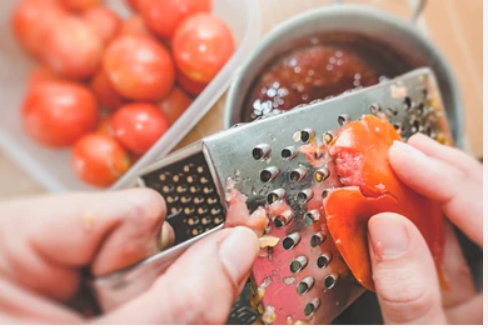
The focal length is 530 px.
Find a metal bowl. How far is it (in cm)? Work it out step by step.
Position in the image: (358, 27)
Endpoints: (254, 51), (442, 55)
Size in the image = √((442 - 254)² + (55 - 51)²) = 188 px
Actual size ≈ 11.0 cm
Distance = focal length × actual size / size in the image = 530 × 11.0 / 188 = 31.0 cm
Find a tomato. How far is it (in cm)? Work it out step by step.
Position in the image: (372, 195)
Endpoints: (354, 123), (372, 289)
Size in the image = √((372 - 354)² + (289 - 123)²) = 167 px
Actual size ≈ 7.4 cm
Distance = focal length × actual size / size in the image = 530 × 7.4 / 167 = 23.5 cm
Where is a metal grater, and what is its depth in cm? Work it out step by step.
Position in the image: (276, 179)
Endpoints: (105, 308), (435, 83)
Size in the image = √((435 - 105)² + (308 - 83)²) = 399 px
Actual size ≈ 17.0 cm
Distance = focal length × actual size / size in the image = 530 × 17.0 / 399 = 22.6 cm
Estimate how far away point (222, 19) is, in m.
0.262
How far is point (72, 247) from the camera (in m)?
0.166
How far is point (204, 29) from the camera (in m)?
0.251
